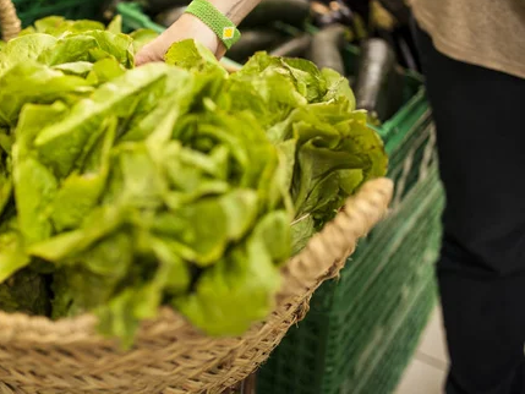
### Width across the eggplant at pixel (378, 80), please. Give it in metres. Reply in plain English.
The true width of the eggplant at pixel (378, 80) is 0.07m.

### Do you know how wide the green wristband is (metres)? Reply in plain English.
Measured across, the green wristband comes to 0.02m.

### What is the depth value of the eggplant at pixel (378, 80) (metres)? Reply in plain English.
The distance between the lens and the eggplant at pixel (378, 80) is 1.62m.

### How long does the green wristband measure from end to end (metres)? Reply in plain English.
Along its longest axis, the green wristband measures 0.07m.

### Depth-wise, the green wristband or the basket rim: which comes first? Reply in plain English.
Of the green wristband and the basket rim, the shallower in depth is the basket rim.

